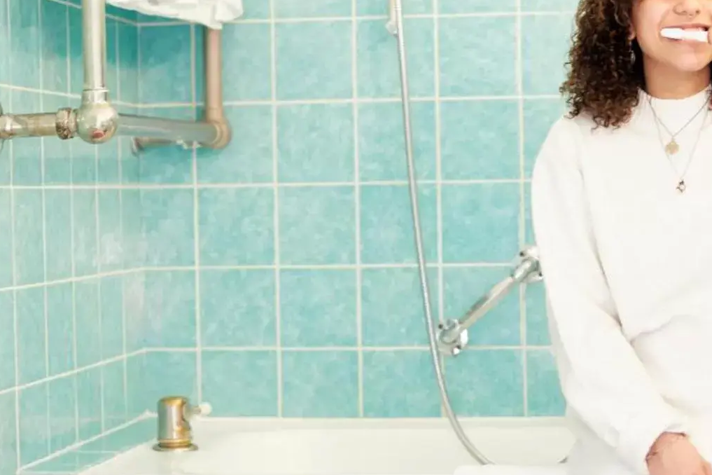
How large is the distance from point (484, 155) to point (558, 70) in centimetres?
22

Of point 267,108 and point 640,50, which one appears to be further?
point 267,108

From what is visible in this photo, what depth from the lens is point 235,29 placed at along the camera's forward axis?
2.81 meters

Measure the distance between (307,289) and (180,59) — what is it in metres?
0.54

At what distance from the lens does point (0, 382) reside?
2.17 m

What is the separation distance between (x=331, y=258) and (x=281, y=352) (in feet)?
0.73

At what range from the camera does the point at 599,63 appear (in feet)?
6.27

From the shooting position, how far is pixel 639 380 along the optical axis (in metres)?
1.76

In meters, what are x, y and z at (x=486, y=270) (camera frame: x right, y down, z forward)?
(0.26, 0.07, 2.75)

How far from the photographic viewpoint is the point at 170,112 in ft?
9.34

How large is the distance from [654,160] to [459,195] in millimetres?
914

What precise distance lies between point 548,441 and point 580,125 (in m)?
0.92

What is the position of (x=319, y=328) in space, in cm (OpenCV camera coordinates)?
(-7, 19, 281)

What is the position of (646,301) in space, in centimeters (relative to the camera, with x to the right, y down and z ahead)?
(39, 9, 182)

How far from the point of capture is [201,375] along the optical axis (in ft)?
9.37

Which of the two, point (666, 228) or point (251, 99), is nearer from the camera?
point (666, 228)

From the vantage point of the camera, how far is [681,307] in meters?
1.80

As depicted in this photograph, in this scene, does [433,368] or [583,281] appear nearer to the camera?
[583,281]

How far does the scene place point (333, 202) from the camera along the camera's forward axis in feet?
9.17

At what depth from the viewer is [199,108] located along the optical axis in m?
2.83

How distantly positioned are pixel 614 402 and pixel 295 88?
1258 mm
